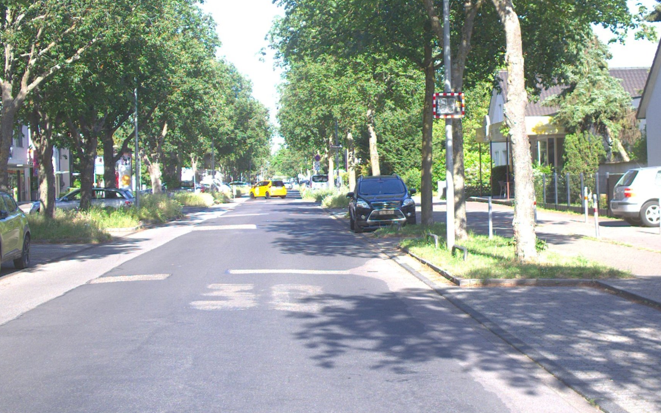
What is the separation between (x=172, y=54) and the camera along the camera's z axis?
45288 mm

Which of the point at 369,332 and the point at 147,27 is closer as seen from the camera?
the point at 369,332

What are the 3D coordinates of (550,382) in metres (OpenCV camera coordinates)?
(1.70, 1.35, 10.17)

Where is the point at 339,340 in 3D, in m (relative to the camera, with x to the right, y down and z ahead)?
(0.08, 1.30, 12.75)

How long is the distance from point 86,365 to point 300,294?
6.82 meters

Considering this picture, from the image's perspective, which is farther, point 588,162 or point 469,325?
point 588,162

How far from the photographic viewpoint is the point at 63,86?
4173 cm

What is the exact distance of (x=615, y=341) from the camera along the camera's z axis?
12404 mm

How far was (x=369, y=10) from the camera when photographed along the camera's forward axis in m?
28.2

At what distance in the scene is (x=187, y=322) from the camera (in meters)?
13.9

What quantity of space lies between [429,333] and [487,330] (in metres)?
0.77

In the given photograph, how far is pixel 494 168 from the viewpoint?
70.4 metres

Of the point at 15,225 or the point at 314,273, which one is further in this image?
the point at 15,225

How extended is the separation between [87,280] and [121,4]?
16756 mm

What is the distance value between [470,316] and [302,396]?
598 cm

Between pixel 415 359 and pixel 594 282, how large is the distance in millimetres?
6707

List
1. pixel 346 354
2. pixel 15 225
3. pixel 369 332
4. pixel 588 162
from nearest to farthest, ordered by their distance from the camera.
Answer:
pixel 346 354
pixel 369 332
pixel 15 225
pixel 588 162

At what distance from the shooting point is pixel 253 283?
19217 millimetres

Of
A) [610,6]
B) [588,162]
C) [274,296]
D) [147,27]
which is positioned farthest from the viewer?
[588,162]

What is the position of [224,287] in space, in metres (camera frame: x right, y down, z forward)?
(-1.50, 1.14, 18.56)

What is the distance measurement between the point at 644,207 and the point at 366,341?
65.5ft

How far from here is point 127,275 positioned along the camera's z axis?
860 inches

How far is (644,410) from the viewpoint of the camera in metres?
8.85
